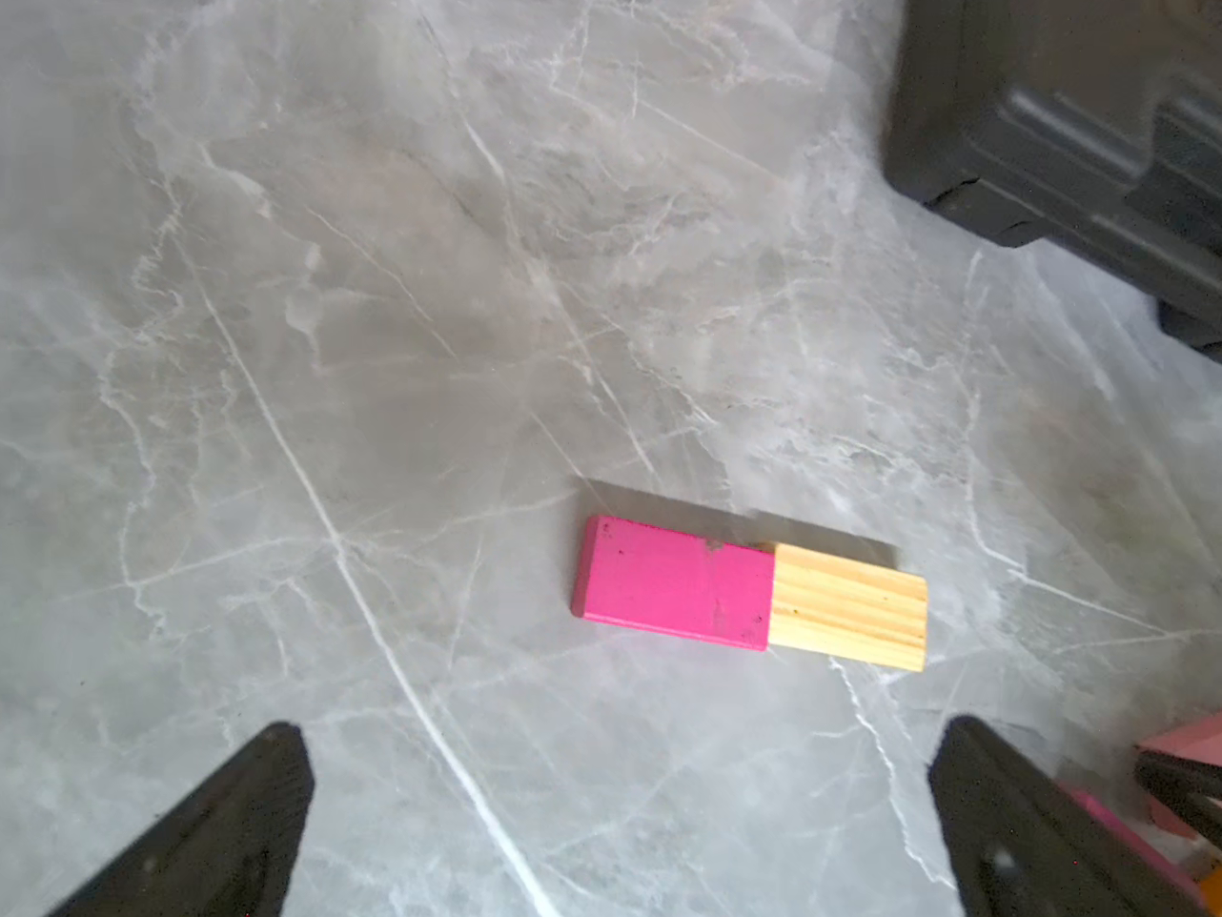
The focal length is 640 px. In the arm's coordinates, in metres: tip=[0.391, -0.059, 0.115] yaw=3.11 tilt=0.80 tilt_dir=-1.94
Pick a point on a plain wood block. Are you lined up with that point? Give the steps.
Plain wood block: at (846, 608)
Spot straight below the gripper: (507, 676)
Offset right in the image ≈ 0.108 m
Offset up in the image ≈ 0.017 m
Image right, in the arm's axes = (cos(yaw), sin(yaw)) = (cos(3.11), sin(3.11)) = (-1.000, 0.032)
Image up, in the arm's axes = (-sin(yaw), cos(yaw)) = (-0.032, -1.000)
Move = offset right * image right + offset up * image up = 0.108 * (-1.000, 0.032) + 0.017 * (-0.032, -1.000) = (-0.109, -0.014) m
Target = tip + move = (0.391, -0.059) + (-0.109, -0.014) = (0.282, -0.073) m
Length of the move = sqrt((-0.109)^2 + (-0.014)^2) = 0.110 m
Lined up (within 0.02 m)? 0.110 >= 0.02, so no
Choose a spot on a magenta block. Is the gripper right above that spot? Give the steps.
Magenta block: at (662, 580)
Spot straight below the gripper: (507, 676)
Offset right in the image ≈ 0.042 m
Offset up in the image ≈ 0.025 m
Image right, in the arm's axes = (cos(yaw), sin(yaw)) = (cos(3.11), sin(3.11)) = (-1.000, 0.032)
Image up, in the arm's axes = (-sin(yaw), cos(yaw)) = (-0.032, -1.000)
Move = offset right * image right + offset up * image up = 0.042 * (-1.000, 0.032) + 0.025 * (-0.032, -1.000) = (-0.043, -0.024) m
Target = tip + move = (0.391, -0.059) + (-0.043, -0.024) = (0.348, -0.083) m
Length of the move = sqrt((-0.043)^2 + (-0.024)^2) = 0.049 m
Lined up (within 0.02 m)? 0.049 >= 0.02, so no
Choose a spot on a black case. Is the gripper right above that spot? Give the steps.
Black case: at (1151, 104)
Spot straight below the gripper: (507, 676)
Offset right in the image ≈ 0.210 m
Offset up in the image ≈ 0.180 m
Image right, in the arm's axes = (cos(yaw), sin(yaw)) = (cos(3.11), sin(3.11)) = (-1.000, 0.032)
Image up, in the arm's axes = (-sin(yaw), cos(yaw)) = (-0.032, -1.000)
Move = offset right * image right + offset up * image up = 0.210 * (-1.000, 0.032) + 0.180 * (-0.032, -1.000) = (-0.216, -0.173) m
Target = tip + move = (0.391, -0.059) + (-0.216, -0.173) = (0.175, -0.232) m
Length of the move = sqrt((-0.216)^2 + (-0.173)^2) = 0.277 m
Lined up (within 0.02 m)? 0.277 >= 0.02, so no
